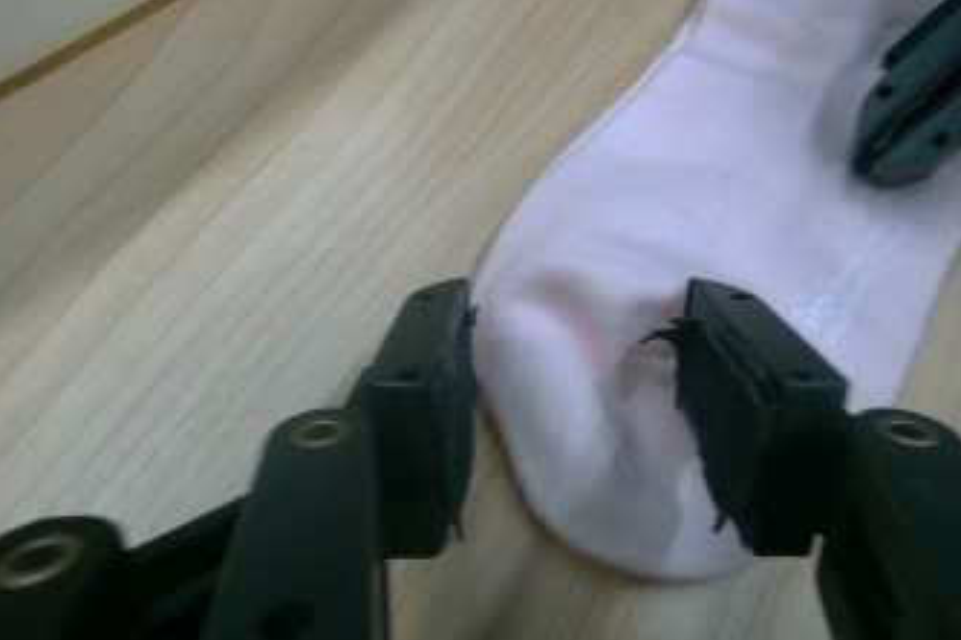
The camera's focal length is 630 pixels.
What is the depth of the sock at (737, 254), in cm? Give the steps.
True size ~ 8.1 cm
Opposite edges: (575, 143), (905, 370)
Size in the image = sqrt((905 - 575)**2 + (370 - 143)**2) = 401 px
Depth = focal length * true size / size in the image = 630 * 8.1 / 401 = 12.7 cm
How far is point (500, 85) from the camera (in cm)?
14.9
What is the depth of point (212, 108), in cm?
13.2
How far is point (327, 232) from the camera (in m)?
0.123
